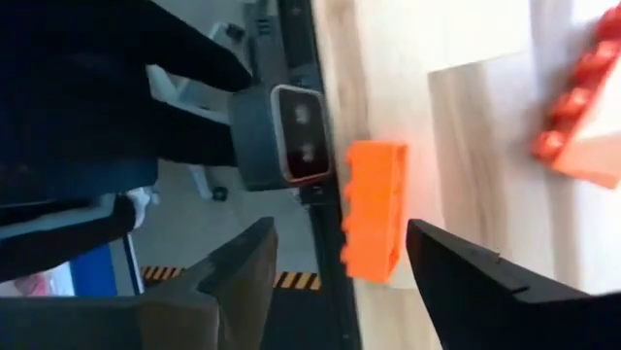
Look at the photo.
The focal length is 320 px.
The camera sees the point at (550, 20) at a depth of thirteen centimetres.
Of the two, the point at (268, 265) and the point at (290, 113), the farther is the point at (290, 113).
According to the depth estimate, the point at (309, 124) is fifteen centimetres from the camera.
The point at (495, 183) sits fifteen centimetres from the camera.
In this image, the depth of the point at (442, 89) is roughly fifteen centimetres.
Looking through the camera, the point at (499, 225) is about fifteen centimetres away.
